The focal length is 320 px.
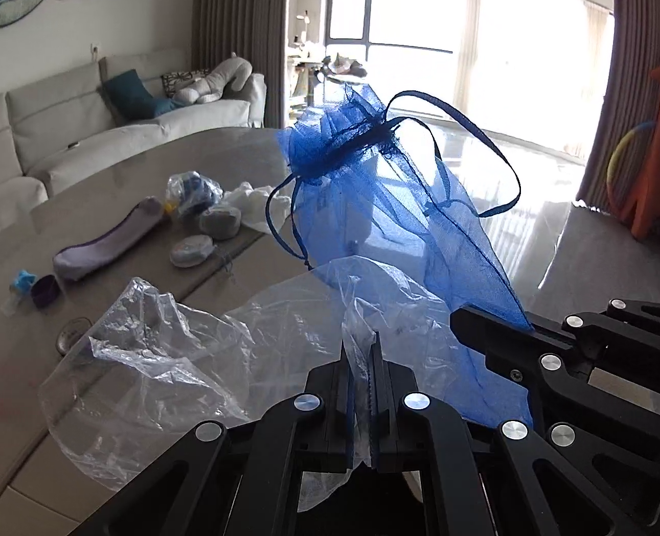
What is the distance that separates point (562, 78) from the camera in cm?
239.2

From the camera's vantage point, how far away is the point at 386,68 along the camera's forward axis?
11.221 ft

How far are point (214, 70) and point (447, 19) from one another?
112.37 inches

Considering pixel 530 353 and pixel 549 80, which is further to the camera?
pixel 549 80

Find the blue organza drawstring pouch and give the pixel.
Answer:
[386, 210]

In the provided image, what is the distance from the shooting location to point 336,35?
337.0cm

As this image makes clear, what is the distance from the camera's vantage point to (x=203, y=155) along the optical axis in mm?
709

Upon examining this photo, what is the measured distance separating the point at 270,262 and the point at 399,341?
30.2cm

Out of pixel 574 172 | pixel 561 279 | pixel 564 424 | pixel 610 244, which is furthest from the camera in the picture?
pixel 574 172

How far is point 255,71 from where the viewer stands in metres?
2.101

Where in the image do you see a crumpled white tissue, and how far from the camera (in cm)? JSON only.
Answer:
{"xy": [253, 205], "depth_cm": 41.3}

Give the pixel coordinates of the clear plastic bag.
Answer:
(161, 364)

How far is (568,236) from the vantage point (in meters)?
1.290

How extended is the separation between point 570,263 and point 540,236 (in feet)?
0.781

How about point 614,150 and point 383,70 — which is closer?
point 614,150

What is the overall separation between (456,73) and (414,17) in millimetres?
930

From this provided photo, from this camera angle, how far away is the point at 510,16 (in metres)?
2.266

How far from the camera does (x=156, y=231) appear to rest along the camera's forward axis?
15.76 inches

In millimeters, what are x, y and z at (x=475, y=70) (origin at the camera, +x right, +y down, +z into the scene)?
(1664, -2347, 2877)

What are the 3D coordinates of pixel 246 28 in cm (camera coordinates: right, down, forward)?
(-71.2, -189.3, 191.2)
